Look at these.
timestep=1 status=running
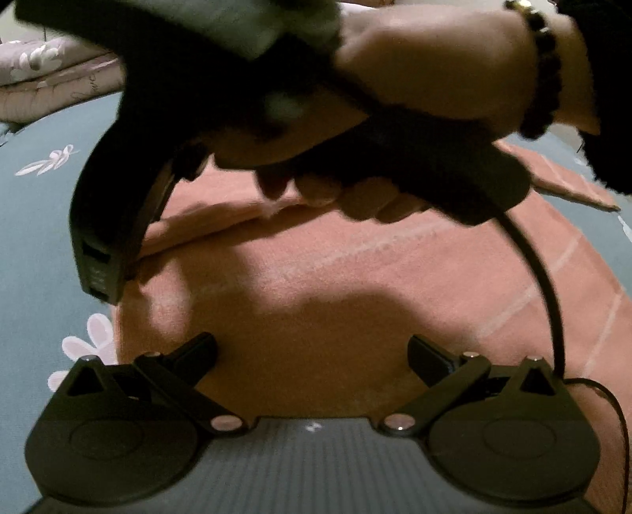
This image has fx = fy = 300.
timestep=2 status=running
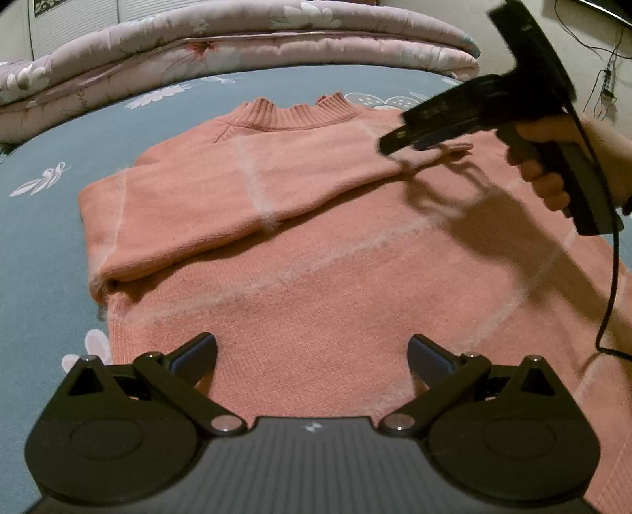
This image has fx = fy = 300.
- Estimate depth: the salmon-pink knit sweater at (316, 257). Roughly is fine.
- 18 cm
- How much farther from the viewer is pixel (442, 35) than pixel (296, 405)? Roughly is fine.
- 53 cm
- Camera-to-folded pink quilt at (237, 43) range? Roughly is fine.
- 53 cm
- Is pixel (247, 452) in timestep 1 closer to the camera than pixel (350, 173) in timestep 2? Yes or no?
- yes
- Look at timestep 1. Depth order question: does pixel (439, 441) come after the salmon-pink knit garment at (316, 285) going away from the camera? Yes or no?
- no
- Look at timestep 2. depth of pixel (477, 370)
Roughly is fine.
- 8 cm
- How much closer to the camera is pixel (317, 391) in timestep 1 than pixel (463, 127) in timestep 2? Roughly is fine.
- 4 cm
